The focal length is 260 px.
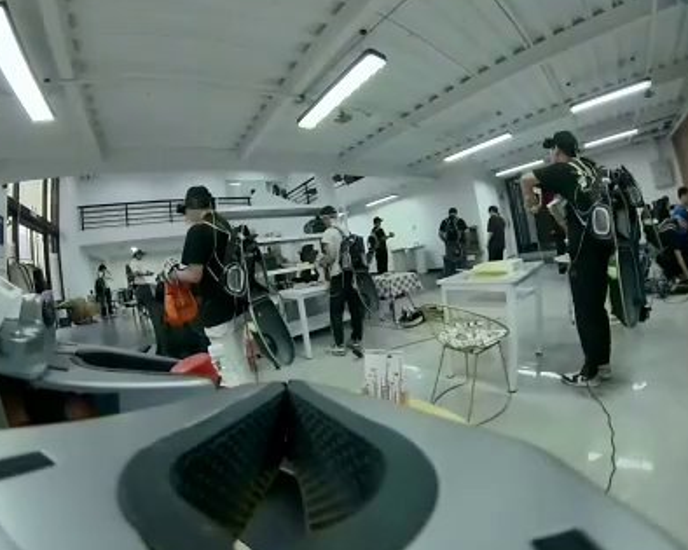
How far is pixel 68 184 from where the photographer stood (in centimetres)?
449.7

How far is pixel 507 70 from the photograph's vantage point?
7.507ft

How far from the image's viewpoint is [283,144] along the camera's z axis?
3.600 m

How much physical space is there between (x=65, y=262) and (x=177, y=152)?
5.594m

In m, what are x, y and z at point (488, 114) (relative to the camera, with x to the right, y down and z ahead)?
(2.323, -2.410, 3.551)

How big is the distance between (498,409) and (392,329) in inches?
80.19

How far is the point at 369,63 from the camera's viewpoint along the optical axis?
5.659 ft

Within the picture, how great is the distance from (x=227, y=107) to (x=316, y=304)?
9.396 feet

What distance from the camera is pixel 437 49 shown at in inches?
81.49

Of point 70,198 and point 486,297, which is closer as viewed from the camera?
point 486,297

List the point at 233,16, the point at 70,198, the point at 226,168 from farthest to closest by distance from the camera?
the point at 70,198, the point at 226,168, the point at 233,16

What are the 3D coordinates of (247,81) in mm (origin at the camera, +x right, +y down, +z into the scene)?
(-866, -1867, 2035)

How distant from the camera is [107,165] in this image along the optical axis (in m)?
2.319

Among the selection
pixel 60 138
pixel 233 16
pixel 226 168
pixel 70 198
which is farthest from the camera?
pixel 70 198

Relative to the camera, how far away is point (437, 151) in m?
4.609

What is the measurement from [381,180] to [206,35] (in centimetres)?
393.4

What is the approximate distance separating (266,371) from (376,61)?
2.959 meters

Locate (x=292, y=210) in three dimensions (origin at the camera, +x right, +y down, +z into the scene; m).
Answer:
(-0.711, -0.912, 3.583)

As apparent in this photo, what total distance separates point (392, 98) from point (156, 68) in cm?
264.3

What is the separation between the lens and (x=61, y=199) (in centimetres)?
444.6

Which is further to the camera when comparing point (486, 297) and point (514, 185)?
point (514, 185)

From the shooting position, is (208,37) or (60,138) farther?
(60,138)

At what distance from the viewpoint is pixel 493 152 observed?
446.1 centimetres
